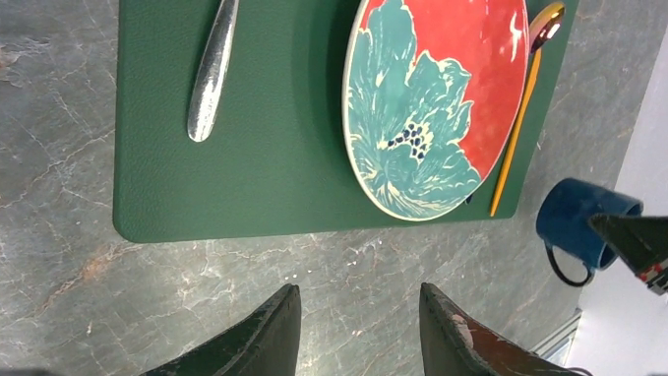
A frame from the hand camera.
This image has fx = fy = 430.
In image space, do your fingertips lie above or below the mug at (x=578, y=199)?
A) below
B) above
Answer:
A
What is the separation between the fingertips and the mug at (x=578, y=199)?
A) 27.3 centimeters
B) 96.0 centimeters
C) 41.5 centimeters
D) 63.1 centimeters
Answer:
C
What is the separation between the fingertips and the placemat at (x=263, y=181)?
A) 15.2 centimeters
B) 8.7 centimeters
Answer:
A
